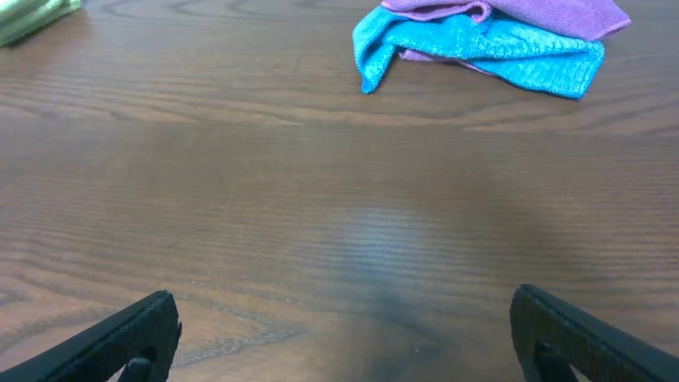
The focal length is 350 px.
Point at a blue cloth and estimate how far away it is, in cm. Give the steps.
Location: (545, 62)
Edges: (354, 49), (603, 55)
Apparent size = √((603 − 354)² + (55 − 49)²) = 249 px
True size ≈ 23.3 cm
Distance from the camera = focal length × true size ÷ apparent size = 350 × 23.3 ÷ 249 = 32.8 cm
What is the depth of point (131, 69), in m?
0.399
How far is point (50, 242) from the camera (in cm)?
25.7
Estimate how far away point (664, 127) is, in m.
0.279
